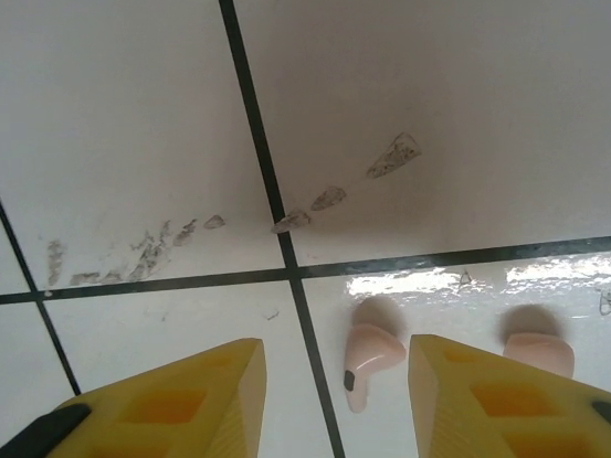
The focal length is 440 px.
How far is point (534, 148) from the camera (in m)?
0.10
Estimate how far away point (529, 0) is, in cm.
9.4
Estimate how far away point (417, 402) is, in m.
0.09
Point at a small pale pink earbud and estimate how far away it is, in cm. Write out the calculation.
Position in the image: (375, 350)
Endpoints: (345, 384), (387, 332)
Size in the image = sqrt((387 - 345)^2 + (384 - 332)^2) = 67 px
True size ≈ 1.9 cm
Depth = focal length * true size / size in the image = 440 * 1.9 / 67 = 12.5 cm
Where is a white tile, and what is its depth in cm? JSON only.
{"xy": [512, 49], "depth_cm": 9.8}
